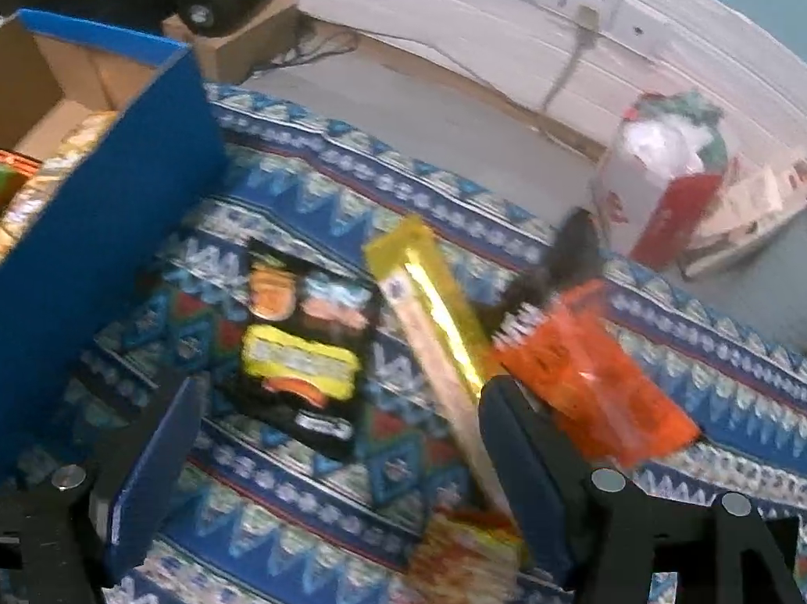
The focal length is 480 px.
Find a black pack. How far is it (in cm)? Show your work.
Location: (305, 349)
Endpoints: (286, 432), (315, 265)
Span in pixels = sqrt((315 - 286)^2 + (432 - 265)^2) = 169 px
Actual span ≈ 9.7 cm
Distance from the camera = focal length * actual span / span in pixels = 480 * 9.7 / 169 = 27.6 cm
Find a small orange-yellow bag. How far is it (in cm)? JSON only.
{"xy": [462, 584], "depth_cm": 18.9}
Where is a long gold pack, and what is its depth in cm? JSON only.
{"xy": [430, 301], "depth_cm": 26.6}
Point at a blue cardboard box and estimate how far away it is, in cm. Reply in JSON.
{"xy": [71, 254], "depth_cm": 23.4}
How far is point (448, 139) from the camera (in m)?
0.849
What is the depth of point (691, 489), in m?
0.247
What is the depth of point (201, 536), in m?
0.235
